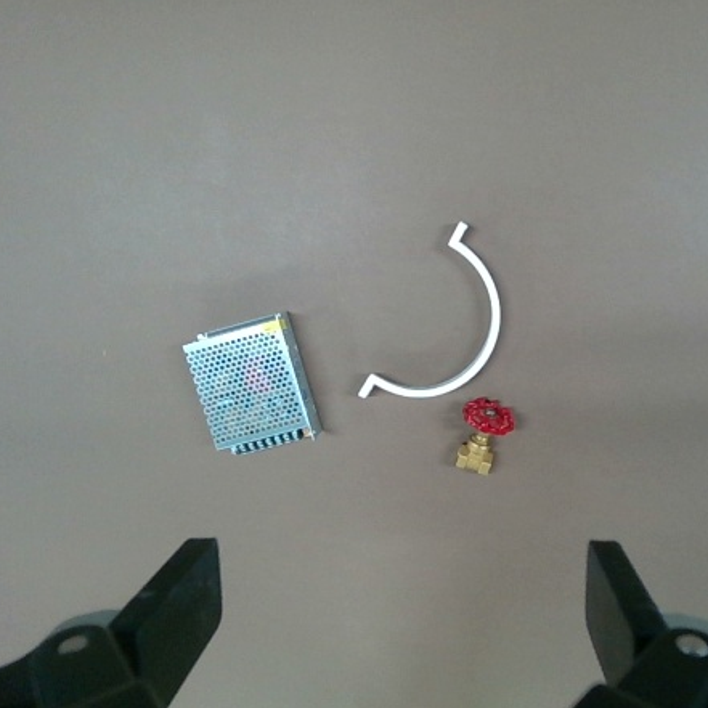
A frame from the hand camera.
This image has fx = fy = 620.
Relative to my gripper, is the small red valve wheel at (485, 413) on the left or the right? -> right
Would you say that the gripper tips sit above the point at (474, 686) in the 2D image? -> yes
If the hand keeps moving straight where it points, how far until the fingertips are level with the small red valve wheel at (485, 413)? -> about 443 mm
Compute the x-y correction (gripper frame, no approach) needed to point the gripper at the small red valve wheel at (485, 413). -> 52 mm right; 49 mm down
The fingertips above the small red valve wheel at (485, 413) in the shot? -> no
